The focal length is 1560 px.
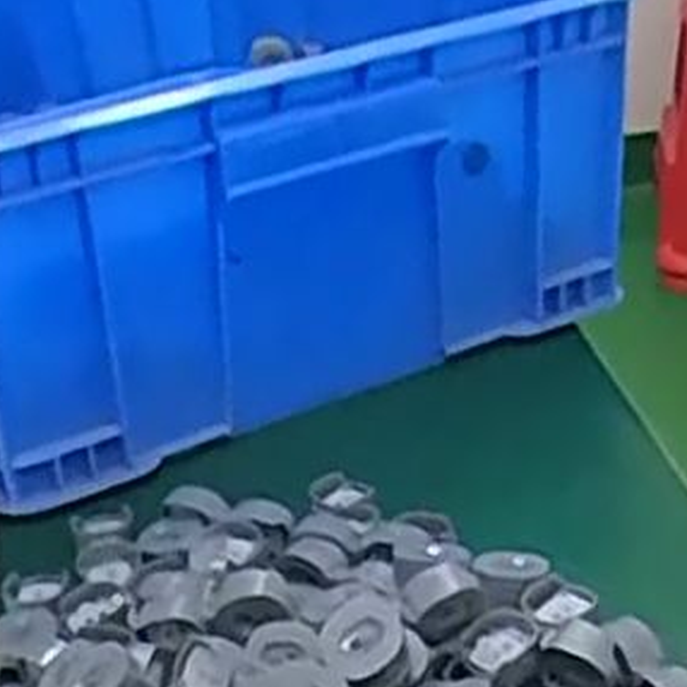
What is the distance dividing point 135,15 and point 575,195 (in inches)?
15.95

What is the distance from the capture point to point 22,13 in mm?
1042

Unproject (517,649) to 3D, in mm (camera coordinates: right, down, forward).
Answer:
(60, 106, 534)

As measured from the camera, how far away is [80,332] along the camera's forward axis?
0.66 meters

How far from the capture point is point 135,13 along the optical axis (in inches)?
41.43

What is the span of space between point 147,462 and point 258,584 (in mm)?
157

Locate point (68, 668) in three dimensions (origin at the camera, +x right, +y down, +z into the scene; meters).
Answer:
(-0.094, 0.112, 0.533)

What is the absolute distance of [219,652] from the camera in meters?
0.49

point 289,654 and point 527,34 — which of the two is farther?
point 527,34

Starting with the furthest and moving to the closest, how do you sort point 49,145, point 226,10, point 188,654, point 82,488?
point 226,10 → point 82,488 → point 49,145 → point 188,654

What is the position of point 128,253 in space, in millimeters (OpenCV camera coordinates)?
(-89, -37, 651)

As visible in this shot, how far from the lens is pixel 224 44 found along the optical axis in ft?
3.44

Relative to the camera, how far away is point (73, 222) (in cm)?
63.2

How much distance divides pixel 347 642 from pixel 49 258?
0.727 feet

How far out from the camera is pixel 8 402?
656mm

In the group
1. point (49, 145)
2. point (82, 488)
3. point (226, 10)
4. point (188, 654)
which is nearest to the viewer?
point (188, 654)

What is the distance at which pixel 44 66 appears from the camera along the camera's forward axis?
1.05 metres

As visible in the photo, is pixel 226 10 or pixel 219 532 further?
pixel 226 10

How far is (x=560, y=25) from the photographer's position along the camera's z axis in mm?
708

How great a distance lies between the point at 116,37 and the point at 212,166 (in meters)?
0.43

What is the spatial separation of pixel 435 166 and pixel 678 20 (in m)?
1.68

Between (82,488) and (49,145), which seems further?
(82,488)

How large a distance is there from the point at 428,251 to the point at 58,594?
0.792ft
